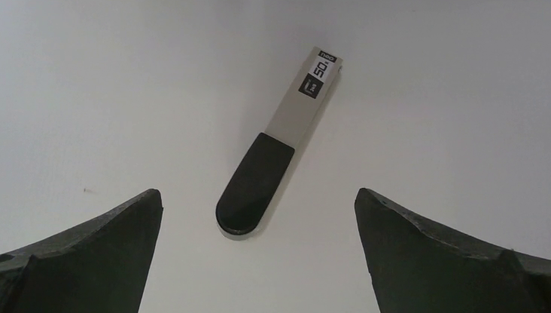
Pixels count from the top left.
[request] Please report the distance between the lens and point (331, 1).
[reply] 11 inches
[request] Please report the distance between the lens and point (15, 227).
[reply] 10 inches
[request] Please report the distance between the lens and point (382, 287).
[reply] 5 inches
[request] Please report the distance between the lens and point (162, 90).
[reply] 11 inches
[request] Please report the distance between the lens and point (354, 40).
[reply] 11 inches
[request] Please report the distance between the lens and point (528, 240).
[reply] 10 inches
